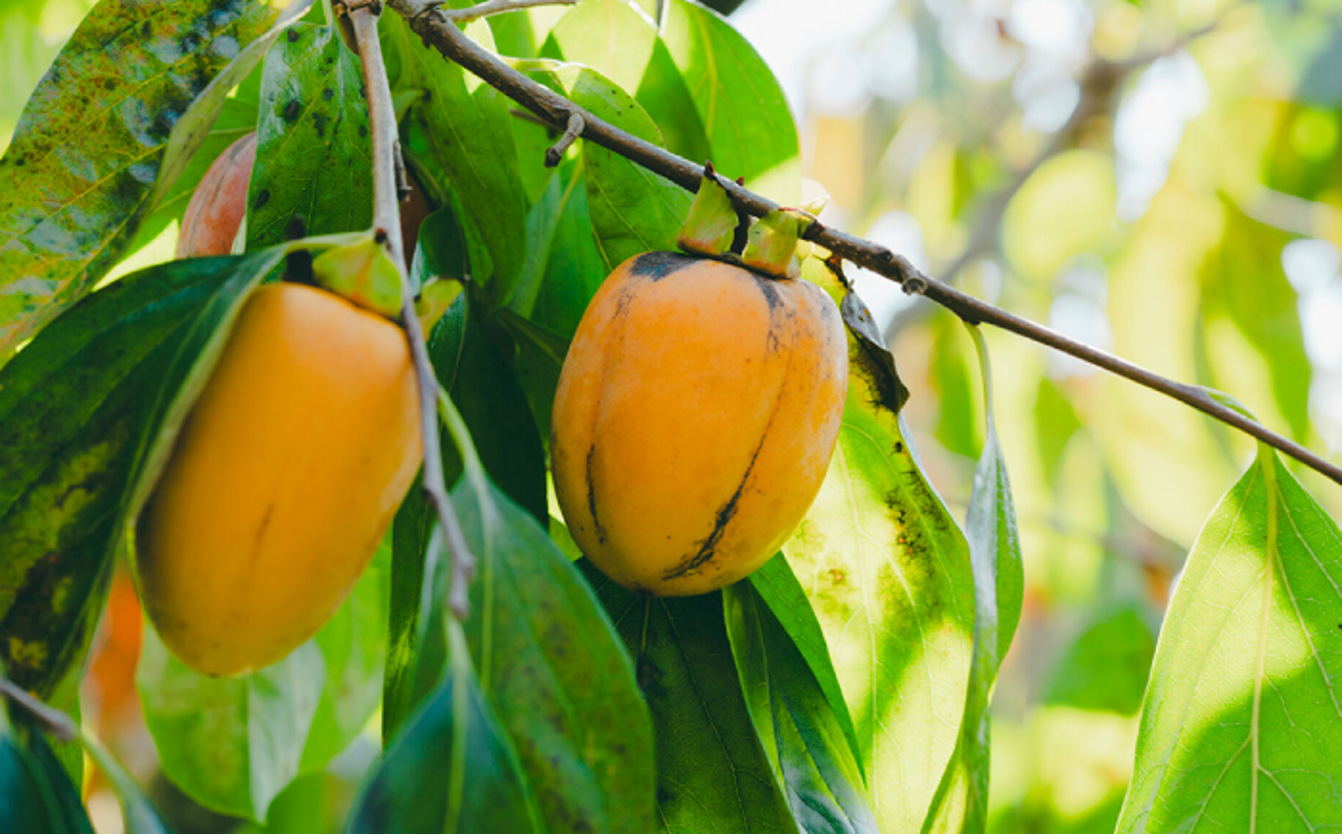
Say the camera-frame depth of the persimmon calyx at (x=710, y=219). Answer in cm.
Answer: ~34.7 centimeters
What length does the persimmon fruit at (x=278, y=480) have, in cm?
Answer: ~7.9 centimeters
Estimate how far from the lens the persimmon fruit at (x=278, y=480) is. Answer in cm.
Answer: ~27.8 centimeters
